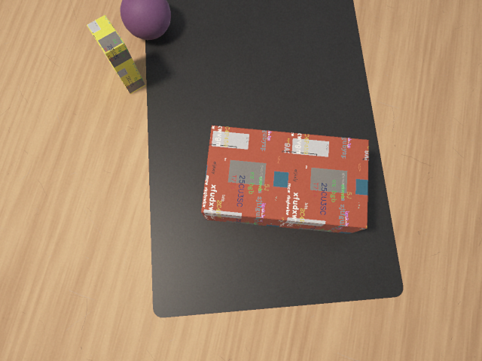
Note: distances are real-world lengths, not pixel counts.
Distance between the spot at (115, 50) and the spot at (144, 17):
7.3 cm
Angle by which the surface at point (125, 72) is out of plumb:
0°
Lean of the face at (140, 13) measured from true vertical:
52°
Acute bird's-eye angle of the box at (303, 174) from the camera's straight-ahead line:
87°
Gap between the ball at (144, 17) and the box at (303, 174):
14.1 cm
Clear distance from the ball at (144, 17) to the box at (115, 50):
2.2 cm
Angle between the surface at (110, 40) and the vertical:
90°
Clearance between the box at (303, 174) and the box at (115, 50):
11.1 cm
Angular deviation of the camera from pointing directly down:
13°
